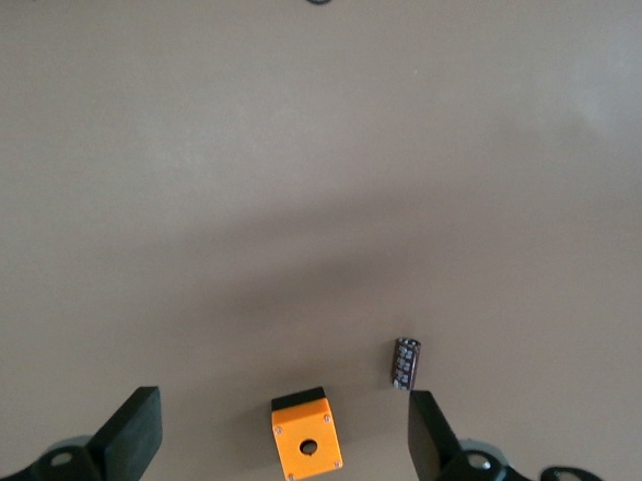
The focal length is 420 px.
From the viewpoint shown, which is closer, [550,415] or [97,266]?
[97,266]

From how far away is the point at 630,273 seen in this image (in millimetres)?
609

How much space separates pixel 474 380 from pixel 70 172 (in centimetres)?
58.6

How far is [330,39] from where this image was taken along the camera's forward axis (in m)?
0.498

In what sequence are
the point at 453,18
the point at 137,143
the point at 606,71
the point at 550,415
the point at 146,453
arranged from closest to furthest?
1. the point at 146,453
2. the point at 137,143
3. the point at 453,18
4. the point at 606,71
5. the point at 550,415

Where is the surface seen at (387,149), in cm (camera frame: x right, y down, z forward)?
(8.3, -11.3, 52.7)

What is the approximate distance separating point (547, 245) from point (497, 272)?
0.081m

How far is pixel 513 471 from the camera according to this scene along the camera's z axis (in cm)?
10.7

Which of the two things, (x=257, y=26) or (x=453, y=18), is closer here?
(x=257, y=26)

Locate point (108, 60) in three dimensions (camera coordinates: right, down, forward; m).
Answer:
(-0.235, -0.199, 0.465)

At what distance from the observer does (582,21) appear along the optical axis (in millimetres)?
541

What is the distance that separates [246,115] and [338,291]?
0.800 feet

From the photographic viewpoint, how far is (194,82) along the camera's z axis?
48.2cm

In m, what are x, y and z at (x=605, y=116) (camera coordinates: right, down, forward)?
(0.379, -0.166, 0.566)

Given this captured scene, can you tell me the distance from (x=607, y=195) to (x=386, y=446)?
466mm

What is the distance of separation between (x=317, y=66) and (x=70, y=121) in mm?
287

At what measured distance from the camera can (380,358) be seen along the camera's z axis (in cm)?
56.9

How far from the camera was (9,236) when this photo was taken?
0.476 meters

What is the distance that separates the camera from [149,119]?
0.480 metres

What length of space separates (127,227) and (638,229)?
0.686m

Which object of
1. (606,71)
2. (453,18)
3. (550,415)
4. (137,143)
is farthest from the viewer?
(550,415)

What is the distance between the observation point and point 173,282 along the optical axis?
51.2cm

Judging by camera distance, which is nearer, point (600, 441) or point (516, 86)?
point (516, 86)
